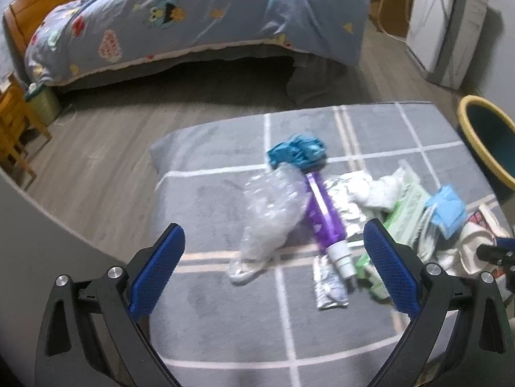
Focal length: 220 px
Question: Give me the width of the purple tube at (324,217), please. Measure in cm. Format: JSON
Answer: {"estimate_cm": 3.1}

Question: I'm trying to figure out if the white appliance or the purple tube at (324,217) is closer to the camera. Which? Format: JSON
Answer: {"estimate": "purple tube"}

